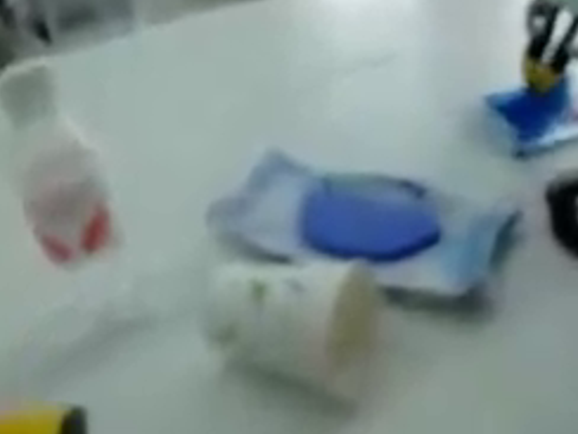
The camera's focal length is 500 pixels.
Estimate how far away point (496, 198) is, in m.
0.403
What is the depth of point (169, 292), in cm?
33.3
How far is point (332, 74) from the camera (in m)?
0.664
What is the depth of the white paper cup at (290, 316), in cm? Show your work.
Real size: about 5.6 cm
Endpoints: (286, 377), (294, 265)
Apparent size = sqrt((294 - 286)^2 + (377 - 265)^2) = 112 px
Distance from the camera = focal length * real size / apparent size = 500 * 5.6 / 112 = 25.0 cm
